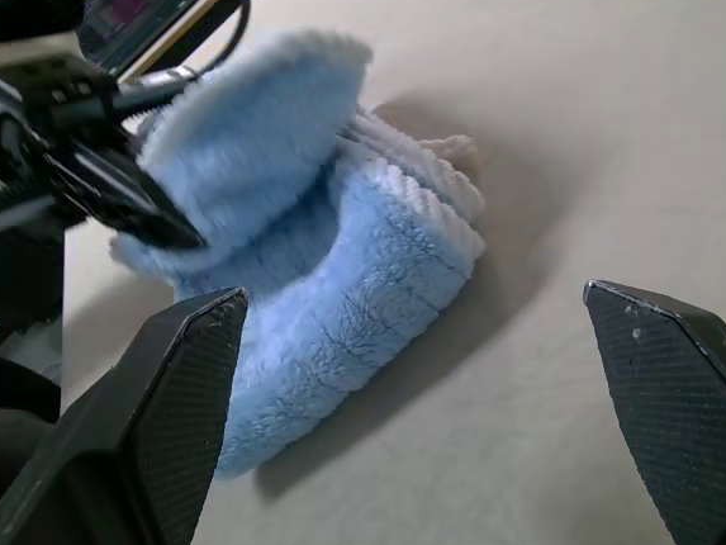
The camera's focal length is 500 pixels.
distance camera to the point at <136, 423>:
6 cm.
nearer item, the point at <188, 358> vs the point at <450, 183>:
The point at <188, 358>.
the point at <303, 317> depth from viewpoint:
14 cm.
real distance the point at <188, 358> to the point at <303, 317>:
7 cm.
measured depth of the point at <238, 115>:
15 cm.
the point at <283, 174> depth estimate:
16 cm.
